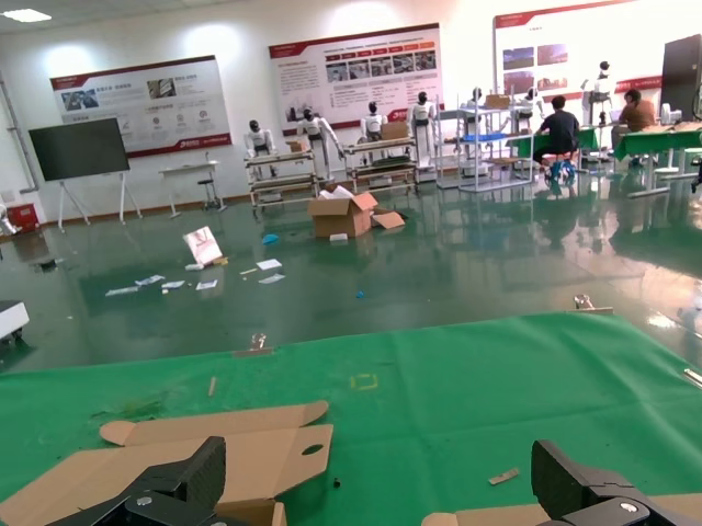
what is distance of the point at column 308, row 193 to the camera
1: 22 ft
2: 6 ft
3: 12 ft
1: 22 ft
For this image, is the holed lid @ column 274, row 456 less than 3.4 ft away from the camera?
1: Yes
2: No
1: Yes
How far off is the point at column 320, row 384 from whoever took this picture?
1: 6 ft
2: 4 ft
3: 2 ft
3: 2 ft
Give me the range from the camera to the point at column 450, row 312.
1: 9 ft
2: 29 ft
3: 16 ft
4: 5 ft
1: 9 ft
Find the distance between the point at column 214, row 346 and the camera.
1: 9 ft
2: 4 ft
1: 9 ft
